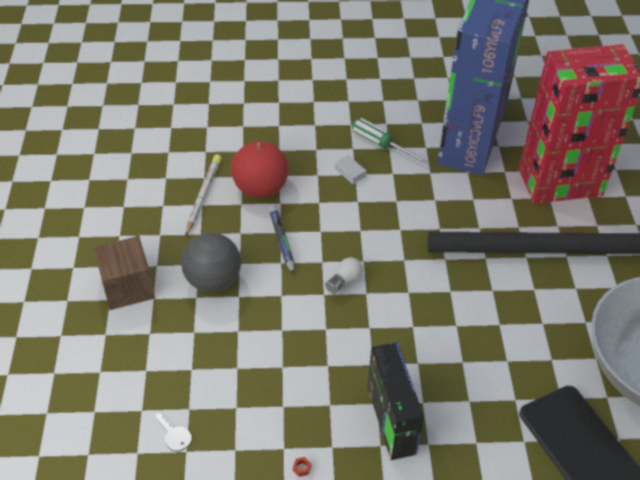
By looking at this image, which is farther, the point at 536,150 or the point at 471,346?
the point at 536,150

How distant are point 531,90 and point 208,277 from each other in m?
0.563

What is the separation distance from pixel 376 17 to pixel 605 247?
1.757 ft

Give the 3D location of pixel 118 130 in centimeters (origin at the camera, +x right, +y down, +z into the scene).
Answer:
(-26.7, -14.5, 120.2)

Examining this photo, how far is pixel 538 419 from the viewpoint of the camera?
911 mm

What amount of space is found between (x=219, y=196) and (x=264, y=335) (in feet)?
0.719

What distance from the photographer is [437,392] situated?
3.085 ft

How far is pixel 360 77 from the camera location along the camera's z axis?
1.281 meters

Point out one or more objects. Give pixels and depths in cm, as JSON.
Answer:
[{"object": "ball", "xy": [211, 262], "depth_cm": 97.6}, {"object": "marker", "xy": [281, 237], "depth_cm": 106.5}]

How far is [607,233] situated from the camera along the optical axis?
1058mm

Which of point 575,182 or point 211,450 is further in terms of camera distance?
point 575,182

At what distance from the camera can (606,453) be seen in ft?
2.910

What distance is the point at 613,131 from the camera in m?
1.047

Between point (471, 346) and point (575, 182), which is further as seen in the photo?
point (575, 182)

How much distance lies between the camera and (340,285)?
1011 mm

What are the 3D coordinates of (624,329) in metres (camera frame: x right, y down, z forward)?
(0.328, 0.096, 0.978)

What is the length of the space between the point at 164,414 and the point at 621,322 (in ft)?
1.618

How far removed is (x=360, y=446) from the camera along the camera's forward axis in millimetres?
898
